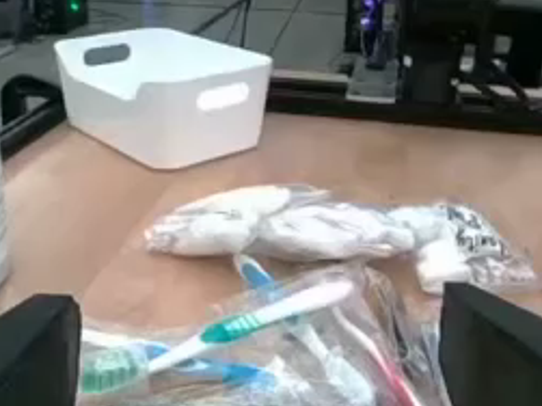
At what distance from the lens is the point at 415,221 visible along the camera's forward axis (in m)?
0.47

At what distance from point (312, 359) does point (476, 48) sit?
1.631ft

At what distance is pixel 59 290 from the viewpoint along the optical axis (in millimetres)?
421

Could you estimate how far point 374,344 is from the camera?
0.37 meters

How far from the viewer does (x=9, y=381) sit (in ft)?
0.24

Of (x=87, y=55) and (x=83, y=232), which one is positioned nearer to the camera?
(x=83, y=232)

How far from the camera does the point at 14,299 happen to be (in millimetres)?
411

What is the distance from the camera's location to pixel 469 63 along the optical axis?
0.75m

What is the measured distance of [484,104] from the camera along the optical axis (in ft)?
2.45

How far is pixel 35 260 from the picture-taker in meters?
0.45

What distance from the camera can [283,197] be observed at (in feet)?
1.58

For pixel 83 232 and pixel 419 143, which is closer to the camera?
pixel 83 232

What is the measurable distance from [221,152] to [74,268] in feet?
0.71

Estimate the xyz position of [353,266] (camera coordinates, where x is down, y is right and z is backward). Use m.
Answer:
(0.040, 0.050, -0.456)

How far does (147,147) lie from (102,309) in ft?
0.72

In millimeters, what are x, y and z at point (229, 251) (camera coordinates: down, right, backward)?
(31, -28, -456)

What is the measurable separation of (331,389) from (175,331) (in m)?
0.09

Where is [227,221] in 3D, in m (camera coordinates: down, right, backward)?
(0.012, -0.030, -0.456)

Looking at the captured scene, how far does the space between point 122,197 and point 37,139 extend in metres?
0.16
